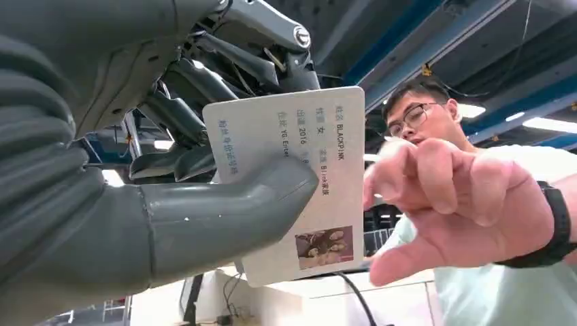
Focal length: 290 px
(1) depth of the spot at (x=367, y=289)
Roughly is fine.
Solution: That's 38cm.
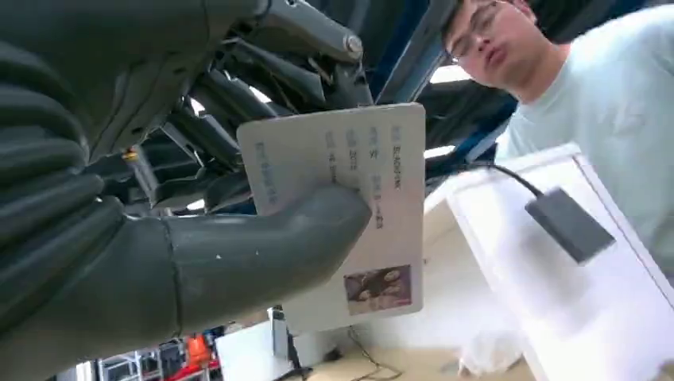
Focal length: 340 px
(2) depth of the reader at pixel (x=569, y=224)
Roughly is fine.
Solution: That's 31cm.
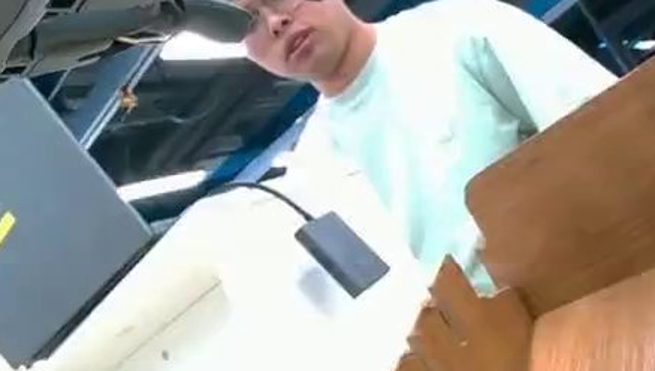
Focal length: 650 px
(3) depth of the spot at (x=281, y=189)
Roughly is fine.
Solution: That's 54cm.
